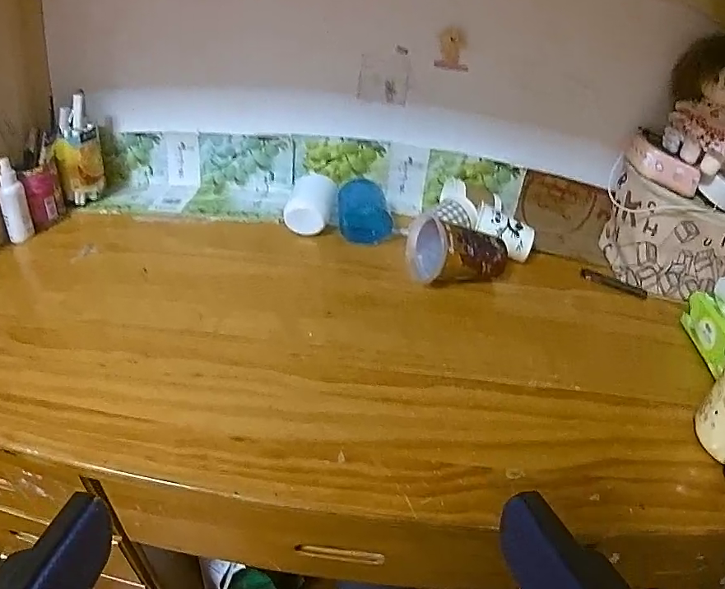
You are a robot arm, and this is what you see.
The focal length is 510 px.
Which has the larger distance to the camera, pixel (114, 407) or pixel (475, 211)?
pixel (475, 211)
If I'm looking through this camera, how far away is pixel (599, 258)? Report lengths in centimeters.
76.5 cm
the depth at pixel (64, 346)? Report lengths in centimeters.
47.3 cm
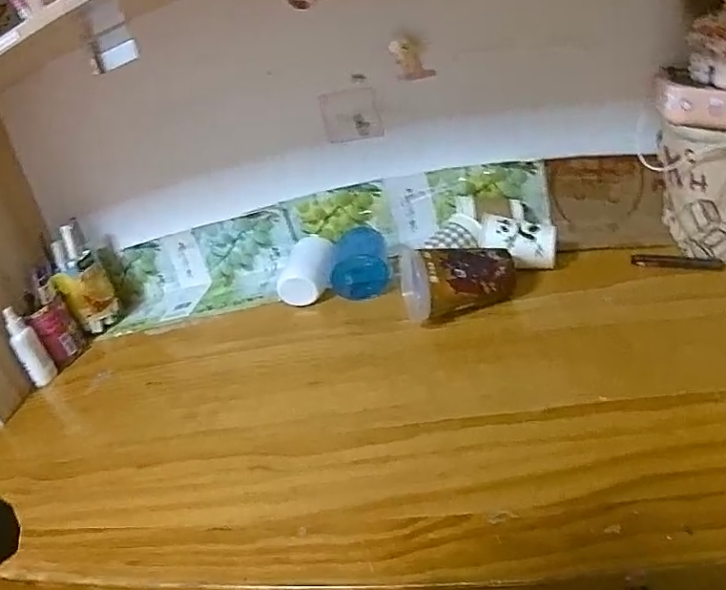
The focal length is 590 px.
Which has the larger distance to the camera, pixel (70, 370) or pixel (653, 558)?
pixel (70, 370)
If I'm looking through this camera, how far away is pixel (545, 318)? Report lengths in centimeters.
59.9 cm
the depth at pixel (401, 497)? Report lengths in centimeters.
43.7 cm
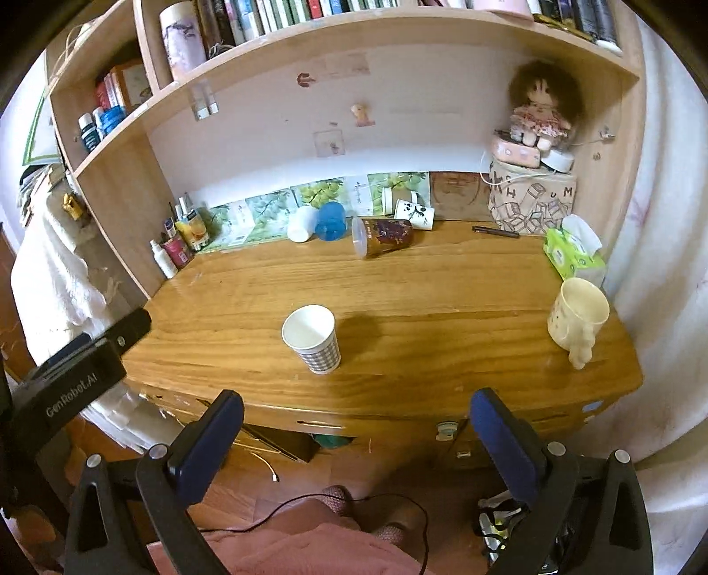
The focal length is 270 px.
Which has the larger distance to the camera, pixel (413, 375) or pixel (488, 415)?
pixel (413, 375)
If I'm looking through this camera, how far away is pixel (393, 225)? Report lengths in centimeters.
52.1 cm
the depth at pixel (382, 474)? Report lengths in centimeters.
89.2 cm
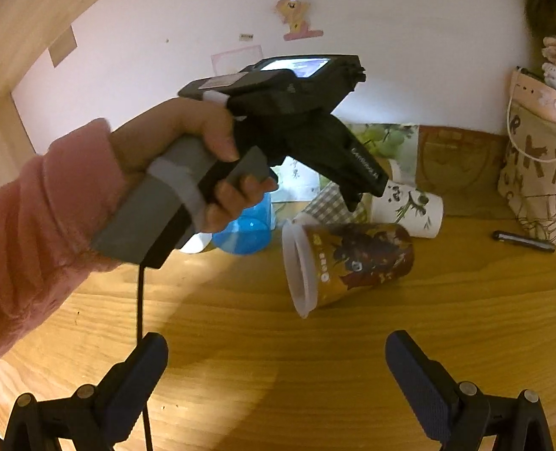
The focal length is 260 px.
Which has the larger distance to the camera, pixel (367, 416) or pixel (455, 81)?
pixel (455, 81)
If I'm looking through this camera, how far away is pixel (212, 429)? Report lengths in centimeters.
16.5 cm
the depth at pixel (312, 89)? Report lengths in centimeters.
13.8 cm
